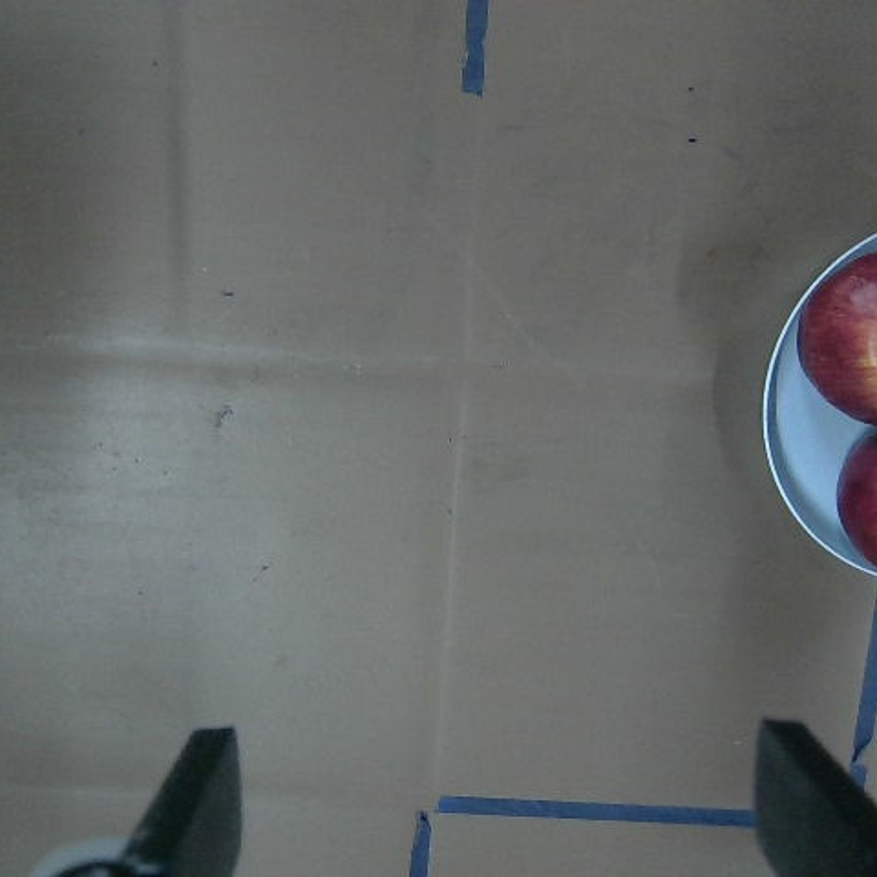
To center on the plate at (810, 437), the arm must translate right.
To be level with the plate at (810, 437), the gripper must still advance 268 mm.
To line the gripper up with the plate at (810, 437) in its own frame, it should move 175 mm to the right and 32 mm up.
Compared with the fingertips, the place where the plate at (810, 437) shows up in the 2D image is higher.
